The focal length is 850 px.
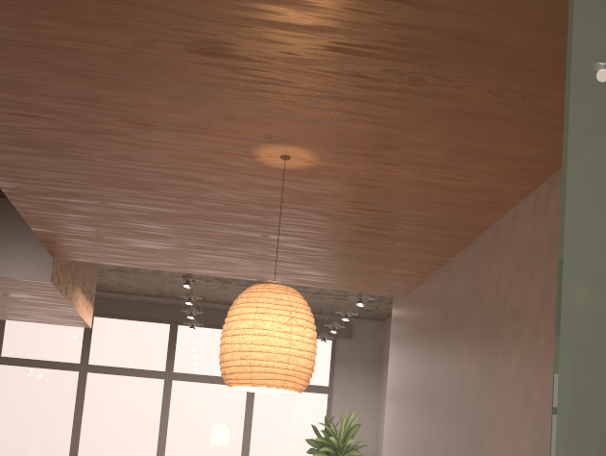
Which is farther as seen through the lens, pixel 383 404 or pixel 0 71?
pixel 383 404

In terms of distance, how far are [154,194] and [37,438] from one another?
6.55 metres

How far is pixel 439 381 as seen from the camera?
5121 mm

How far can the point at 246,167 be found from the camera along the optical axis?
158 inches

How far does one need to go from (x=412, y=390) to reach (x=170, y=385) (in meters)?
5.21

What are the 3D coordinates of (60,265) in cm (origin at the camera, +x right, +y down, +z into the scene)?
(-181, 28, 644)

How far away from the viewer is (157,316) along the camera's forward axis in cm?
1052

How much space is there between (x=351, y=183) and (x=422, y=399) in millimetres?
2026

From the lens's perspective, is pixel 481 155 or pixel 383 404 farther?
pixel 383 404

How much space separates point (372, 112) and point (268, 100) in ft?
1.28

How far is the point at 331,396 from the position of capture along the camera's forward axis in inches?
414

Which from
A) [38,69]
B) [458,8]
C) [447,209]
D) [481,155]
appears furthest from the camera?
[447,209]

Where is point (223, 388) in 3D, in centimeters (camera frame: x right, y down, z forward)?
(-99, 198, 1041)

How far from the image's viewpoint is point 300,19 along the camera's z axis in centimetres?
270

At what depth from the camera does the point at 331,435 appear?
8843mm

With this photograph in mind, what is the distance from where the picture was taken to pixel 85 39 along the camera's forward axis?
117 inches

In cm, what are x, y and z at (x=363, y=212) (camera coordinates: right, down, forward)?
(32, -8, 448)

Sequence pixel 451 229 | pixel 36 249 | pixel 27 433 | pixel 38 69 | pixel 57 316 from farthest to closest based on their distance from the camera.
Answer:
pixel 27 433 > pixel 57 316 > pixel 36 249 > pixel 451 229 > pixel 38 69

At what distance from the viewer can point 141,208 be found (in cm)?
478

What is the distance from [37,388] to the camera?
33.4 ft

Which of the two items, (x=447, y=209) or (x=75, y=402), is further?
(x=75, y=402)

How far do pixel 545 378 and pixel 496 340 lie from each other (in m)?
0.71

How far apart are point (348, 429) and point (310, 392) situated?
170cm
